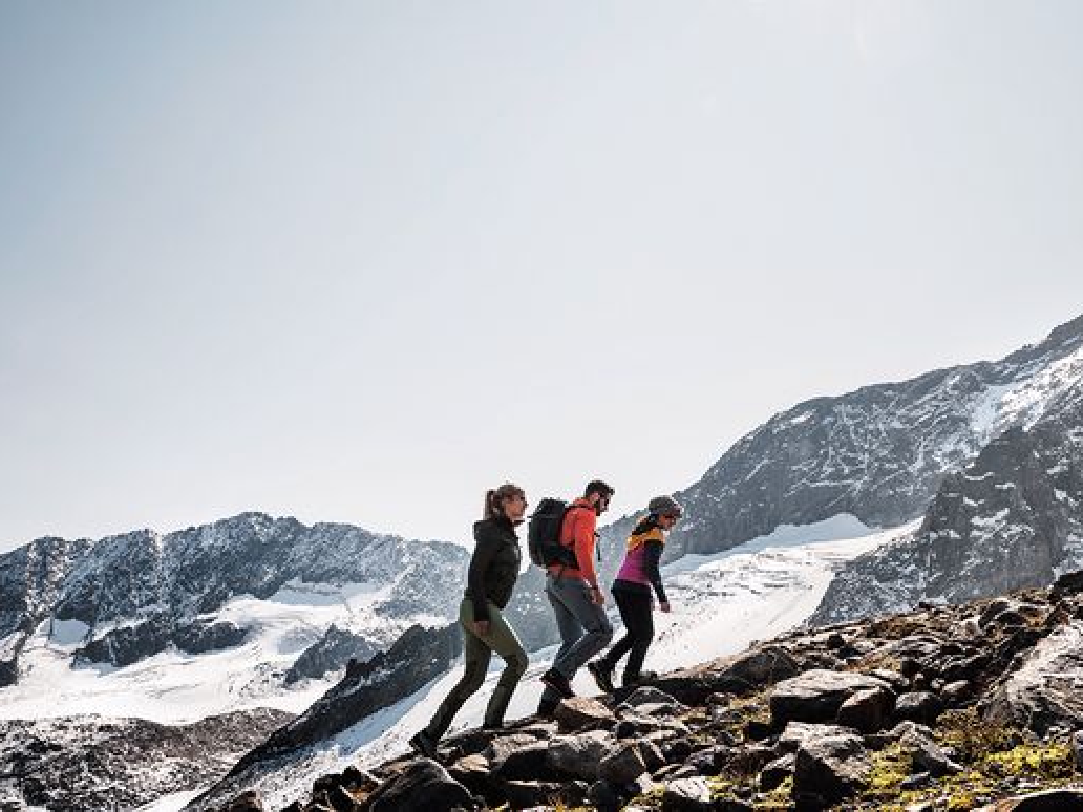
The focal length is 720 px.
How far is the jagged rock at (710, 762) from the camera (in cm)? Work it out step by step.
Endpoints: (688, 759), (728, 759)
True size ≈ 35.8 cm
Size in the image = 728 - 688 = 40 px
Distance = focal length · true size / size in the image = 720 · 35.8 / 40 = 644.4 cm
